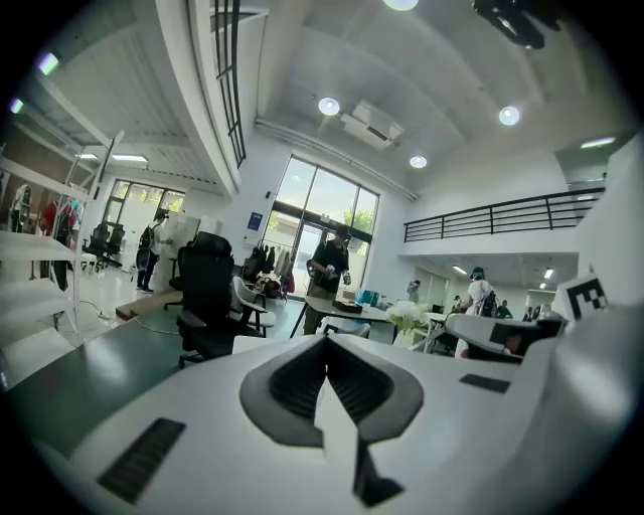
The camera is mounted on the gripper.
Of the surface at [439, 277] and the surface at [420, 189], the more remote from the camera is the surface at [439, 277].
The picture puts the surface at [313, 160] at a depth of 444 centimetres.
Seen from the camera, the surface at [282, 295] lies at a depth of 400 centimetres.
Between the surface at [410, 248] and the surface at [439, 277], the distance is 260 centimetres.
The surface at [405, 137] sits 376 centimetres from the camera.
